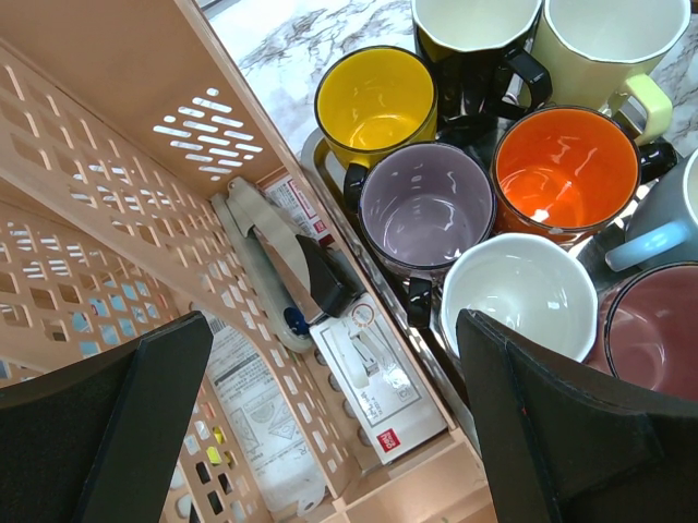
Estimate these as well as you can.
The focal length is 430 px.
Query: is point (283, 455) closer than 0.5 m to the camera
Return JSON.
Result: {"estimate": true}
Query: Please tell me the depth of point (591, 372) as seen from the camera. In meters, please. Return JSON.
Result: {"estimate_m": 0.090}
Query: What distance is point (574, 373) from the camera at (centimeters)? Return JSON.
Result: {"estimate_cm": 8.8}
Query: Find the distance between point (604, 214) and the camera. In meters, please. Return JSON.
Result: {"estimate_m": 0.283}
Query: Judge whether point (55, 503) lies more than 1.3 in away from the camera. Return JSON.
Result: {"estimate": true}
